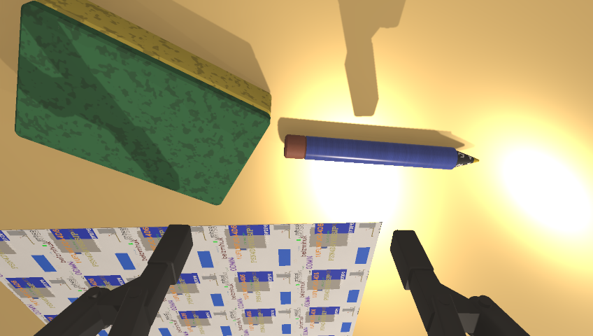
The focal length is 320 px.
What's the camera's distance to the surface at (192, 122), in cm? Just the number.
14.1
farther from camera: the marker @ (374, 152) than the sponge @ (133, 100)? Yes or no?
Yes
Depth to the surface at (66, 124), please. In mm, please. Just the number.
139
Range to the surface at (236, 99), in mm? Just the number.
139
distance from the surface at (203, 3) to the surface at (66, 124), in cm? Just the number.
7.9
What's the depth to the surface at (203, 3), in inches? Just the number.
5.3
